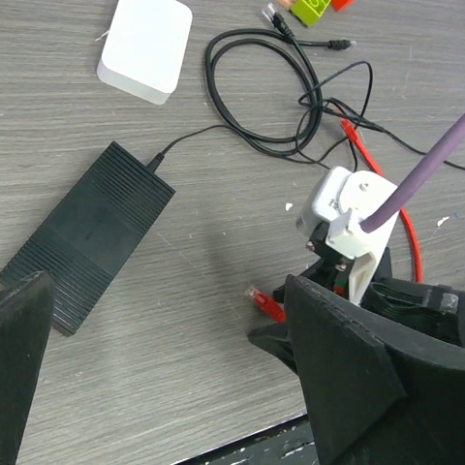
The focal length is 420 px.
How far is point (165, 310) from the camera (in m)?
0.343
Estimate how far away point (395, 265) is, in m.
0.458
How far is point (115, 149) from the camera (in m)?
0.331
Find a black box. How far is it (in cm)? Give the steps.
Pixel: (89, 232)
Opposite edges: (52, 211), (124, 264)
Apparent size = √((124 − 52)² + (264 − 211)²) = 89 px
Physical size ≈ 6.5 cm
Distance = focal length × physical size / apparent size = 420 × 6.5 / 89 = 30.7 cm
